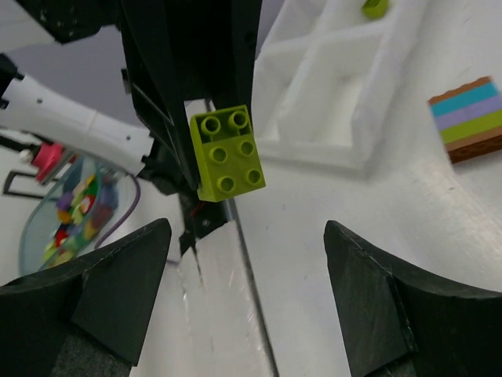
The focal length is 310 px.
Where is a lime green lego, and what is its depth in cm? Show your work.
Pixel: (229, 164)
Endpoints: (213, 111), (233, 196)
Size in the image = sqrt((233 - 213)^2 + (196 - 111)^2) = 87 px
Physical size ≈ 4.6 cm
Distance from the camera = focal length * physical size / size in the image = 310 * 4.6 / 87 = 16.4 cm
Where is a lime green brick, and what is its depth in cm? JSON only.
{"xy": [490, 121], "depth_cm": 31.1}
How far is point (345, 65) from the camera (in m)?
0.474
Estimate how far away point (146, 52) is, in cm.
15.5
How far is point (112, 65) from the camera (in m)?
0.672
